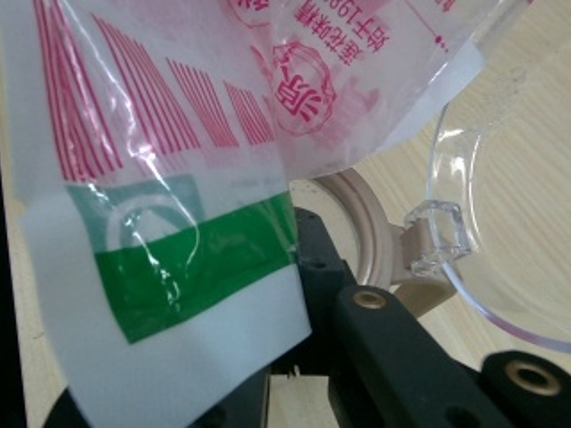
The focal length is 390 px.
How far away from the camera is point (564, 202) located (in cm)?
27.0

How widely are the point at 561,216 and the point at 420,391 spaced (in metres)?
0.262

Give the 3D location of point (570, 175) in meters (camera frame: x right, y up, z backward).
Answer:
(0.192, 0.026, -0.282)

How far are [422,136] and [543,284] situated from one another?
0.380 ft

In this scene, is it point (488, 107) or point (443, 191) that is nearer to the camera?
point (443, 191)

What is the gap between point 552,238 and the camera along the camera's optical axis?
0.832 feet

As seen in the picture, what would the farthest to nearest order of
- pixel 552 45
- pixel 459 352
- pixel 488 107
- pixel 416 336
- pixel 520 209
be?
1. pixel 552 45
2. pixel 488 107
3. pixel 520 209
4. pixel 459 352
5. pixel 416 336

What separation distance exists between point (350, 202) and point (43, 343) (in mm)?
159

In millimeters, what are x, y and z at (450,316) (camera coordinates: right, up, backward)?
(88, -55, -217)

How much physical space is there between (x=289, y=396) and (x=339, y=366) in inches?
4.86

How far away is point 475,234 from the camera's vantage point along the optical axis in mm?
246

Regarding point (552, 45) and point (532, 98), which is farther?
point (552, 45)

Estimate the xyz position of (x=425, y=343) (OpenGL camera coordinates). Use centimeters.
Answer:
(2.2, -2.0, -6.3)

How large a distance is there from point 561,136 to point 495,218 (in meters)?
0.102

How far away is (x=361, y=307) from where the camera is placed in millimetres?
72

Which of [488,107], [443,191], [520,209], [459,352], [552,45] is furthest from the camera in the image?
[552,45]

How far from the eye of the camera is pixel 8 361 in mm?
277

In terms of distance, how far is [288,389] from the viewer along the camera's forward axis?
0.607ft

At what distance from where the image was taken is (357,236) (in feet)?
0.427

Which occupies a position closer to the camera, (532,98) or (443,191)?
(443,191)

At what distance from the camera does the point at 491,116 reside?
0.982ft

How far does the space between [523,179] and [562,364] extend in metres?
0.118

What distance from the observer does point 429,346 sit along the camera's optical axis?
6.3 cm
